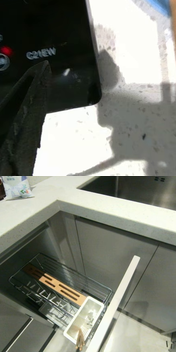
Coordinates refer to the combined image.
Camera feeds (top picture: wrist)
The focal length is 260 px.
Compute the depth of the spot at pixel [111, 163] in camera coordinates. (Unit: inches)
Approximately 7.6 inches.
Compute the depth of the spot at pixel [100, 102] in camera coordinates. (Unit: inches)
Approximately 7.9 inches.
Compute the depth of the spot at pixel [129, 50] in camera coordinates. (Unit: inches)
Approximately 7.8 inches.
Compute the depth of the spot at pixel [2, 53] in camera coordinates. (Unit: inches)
Approximately 8.3 inches.
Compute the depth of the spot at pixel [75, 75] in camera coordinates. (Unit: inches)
Approximately 7.8 inches.
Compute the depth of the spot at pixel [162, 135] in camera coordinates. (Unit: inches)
Approximately 7.4 inches.
